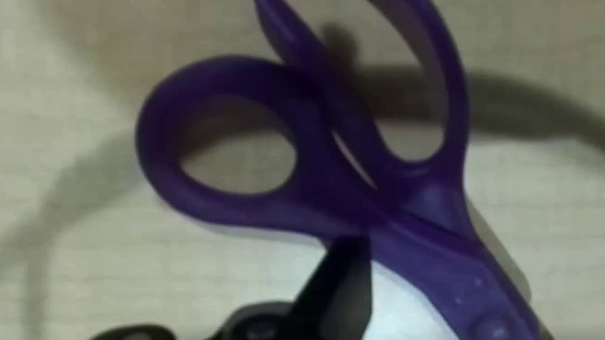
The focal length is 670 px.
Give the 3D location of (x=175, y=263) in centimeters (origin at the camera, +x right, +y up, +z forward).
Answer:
(-3.0, -2.3, 17.1)

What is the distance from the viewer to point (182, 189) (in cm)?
16.3

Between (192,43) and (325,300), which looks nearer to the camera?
(325,300)

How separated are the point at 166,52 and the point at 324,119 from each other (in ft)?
0.12

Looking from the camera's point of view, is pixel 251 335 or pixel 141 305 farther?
pixel 141 305

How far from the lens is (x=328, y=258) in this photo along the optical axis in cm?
13.8

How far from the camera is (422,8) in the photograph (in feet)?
0.50

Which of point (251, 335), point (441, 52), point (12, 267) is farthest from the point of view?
point (12, 267)

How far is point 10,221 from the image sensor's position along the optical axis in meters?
0.17

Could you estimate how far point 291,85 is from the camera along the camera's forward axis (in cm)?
15.6

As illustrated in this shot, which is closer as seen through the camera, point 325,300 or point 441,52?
point 325,300

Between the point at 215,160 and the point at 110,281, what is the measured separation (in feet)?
0.13

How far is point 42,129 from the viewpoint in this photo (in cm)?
16.6

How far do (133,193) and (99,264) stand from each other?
0.02 meters

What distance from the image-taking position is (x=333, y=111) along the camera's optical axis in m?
0.16

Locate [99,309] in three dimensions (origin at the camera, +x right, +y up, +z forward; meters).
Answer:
(-0.049, -0.034, 0.175)

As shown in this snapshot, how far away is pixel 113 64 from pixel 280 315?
77 millimetres

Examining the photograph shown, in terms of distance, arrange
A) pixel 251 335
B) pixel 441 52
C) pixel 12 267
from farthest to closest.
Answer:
pixel 12 267, pixel 441 52, pixel 251 335

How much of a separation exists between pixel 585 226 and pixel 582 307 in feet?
0.07

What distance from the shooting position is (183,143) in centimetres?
16.4

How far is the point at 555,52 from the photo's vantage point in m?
0.15

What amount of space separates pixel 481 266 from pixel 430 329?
0.02 m

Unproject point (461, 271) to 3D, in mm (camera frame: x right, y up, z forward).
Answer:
(39, -25, 161)
